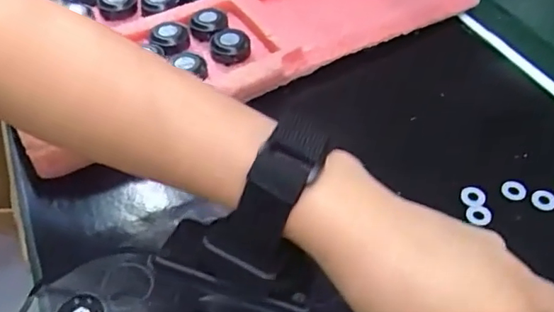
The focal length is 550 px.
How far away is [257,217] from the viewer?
0.226 metres

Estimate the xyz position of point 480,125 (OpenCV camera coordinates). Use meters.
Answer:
(0.141, -0.021, 0.378)

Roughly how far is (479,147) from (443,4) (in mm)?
147

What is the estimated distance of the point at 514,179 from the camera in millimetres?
340

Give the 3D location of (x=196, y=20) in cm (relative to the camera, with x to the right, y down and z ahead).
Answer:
(-6.1, -10.3, 42.0)

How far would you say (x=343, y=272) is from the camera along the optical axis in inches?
8.43

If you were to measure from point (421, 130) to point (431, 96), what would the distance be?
30 millimetres

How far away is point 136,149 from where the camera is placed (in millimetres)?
247

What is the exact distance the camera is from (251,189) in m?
0.218

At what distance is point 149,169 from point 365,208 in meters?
0.101

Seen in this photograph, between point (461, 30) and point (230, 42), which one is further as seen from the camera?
point (461, 30)

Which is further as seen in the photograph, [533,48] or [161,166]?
[533,48]

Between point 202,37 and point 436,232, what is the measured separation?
0.847ft

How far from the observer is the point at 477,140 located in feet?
1.214

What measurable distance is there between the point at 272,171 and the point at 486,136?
21.4cm

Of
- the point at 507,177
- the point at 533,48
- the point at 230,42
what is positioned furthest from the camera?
the point at 533,48

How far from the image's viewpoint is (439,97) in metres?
0.394

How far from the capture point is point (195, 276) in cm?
23.4

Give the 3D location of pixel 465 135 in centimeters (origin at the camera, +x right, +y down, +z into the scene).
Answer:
(13.0, -1.4, 37.5)

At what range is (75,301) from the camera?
28.1 centimetres

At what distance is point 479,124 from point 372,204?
19.2 cm

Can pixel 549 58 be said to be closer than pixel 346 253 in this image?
No

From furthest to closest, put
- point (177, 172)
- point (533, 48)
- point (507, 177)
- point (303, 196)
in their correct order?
point (533, 48) > point (507, 177) > point (177, 172) > point (303, 196)
